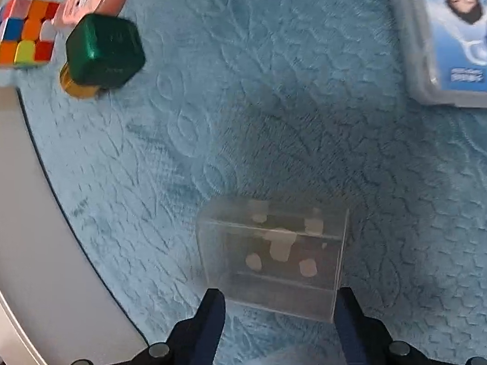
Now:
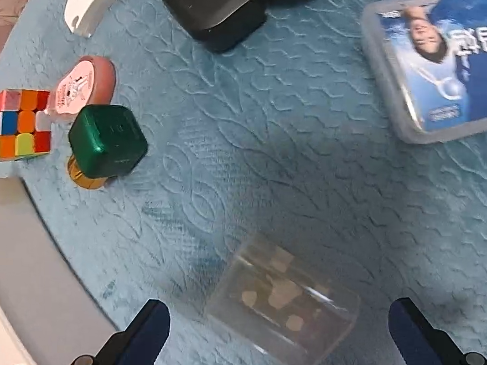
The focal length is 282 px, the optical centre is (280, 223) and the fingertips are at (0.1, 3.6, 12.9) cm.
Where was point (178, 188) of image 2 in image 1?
[167, 107]
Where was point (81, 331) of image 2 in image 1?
[49, 251]
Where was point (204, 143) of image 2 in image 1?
[203, 64]
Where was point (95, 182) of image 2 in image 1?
[84, 91]
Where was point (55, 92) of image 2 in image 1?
[65, 3]
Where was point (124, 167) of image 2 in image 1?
[116, 79]
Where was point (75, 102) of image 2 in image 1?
[81, 12]
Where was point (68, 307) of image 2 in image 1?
[40, 225]
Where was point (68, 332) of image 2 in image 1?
[36, 252]
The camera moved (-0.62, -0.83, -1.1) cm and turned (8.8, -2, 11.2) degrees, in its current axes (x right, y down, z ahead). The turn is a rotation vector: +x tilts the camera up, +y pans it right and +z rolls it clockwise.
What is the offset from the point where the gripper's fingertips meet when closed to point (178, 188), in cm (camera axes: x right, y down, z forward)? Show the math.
Same point in image 1: (167, 107)
Lens distortion: too large to triangulate
Depth ≈ 14.9 cm
Right of the camera ≈ -5.7 cm
Down from the camera ≈ -1.9 cm
From the fingertips = (right, down, depth) - fingertips = (-5.7, -1.9, 14.9) - (0.1, 3.6, 12.9) = (-5.8, -5.5, 2.0) cm
Between the fingers? no
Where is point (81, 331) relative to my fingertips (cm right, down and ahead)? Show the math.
Same point in image 1: (49, 251)
Lens distortion: too large to triangulate
Depth ≈ 15.6 cm
Right of the camera ≈ -14.4 cm
Down from the camera ≈ 7.9 cm
From the fingertips = (right, down, depth) - fingertips = (-14.4, 7.9, 15.6) - (0.1, 3.6, 12.9) = (-14.5, 4.3, 2.7) cm
Between the fingers? no
